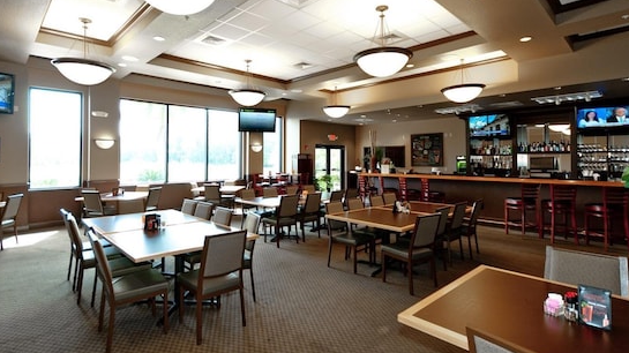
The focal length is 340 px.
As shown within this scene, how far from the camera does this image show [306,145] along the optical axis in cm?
1236

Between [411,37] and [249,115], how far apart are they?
5.23 meters

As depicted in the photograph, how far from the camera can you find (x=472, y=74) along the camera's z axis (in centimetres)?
769

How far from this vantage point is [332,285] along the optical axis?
13.9 ft

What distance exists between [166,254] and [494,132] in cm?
913

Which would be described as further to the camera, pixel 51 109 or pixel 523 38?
pixel 51 109

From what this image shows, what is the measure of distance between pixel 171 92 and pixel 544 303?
962 cm

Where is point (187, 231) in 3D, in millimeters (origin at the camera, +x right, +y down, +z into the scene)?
(-1387, 594, 3661)

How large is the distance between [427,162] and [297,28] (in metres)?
8.38

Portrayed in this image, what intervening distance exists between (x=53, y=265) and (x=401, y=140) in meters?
11.3

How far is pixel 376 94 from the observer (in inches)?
378

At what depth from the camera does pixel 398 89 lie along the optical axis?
9.09 m

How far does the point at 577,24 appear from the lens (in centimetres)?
470

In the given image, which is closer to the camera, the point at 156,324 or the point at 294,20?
the point at 156,324

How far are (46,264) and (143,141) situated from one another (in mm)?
4853

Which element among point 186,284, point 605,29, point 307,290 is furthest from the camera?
point 605,29

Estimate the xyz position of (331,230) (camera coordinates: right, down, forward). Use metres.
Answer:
(0.25, 0.81, 5.22)

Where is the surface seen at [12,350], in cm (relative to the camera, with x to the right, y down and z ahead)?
(-248, 142, 273)

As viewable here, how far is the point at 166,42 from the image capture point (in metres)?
5.47

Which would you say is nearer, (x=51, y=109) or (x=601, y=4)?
(x=601, y=4)

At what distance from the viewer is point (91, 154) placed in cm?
781

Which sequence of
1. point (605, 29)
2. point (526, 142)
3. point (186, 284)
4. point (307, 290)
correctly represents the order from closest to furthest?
point (186, 284)
point (307, 290)
point (605, 29)
point (526, 142)

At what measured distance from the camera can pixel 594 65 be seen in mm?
5886
